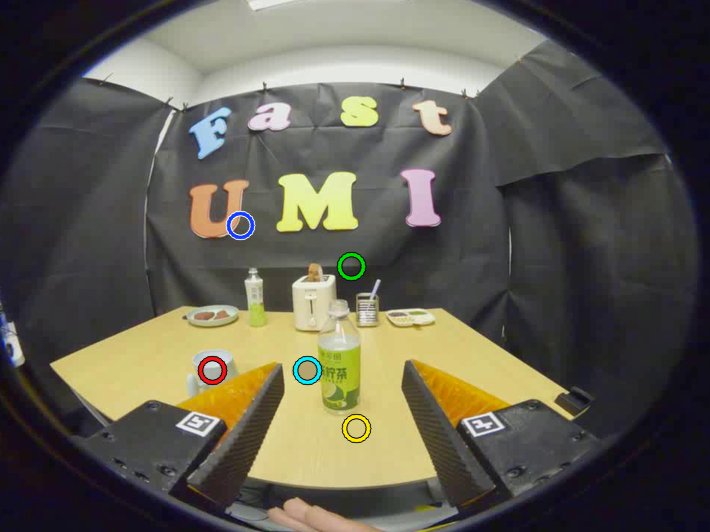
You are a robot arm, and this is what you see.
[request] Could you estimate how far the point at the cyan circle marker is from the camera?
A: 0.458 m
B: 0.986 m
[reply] A
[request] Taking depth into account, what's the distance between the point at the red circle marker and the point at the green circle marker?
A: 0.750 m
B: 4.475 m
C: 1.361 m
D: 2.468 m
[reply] A
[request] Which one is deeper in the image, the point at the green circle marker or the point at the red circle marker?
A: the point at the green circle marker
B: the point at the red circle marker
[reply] A
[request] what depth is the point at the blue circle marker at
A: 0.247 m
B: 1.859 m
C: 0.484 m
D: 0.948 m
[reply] D
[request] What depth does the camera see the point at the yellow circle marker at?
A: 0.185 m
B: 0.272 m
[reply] B
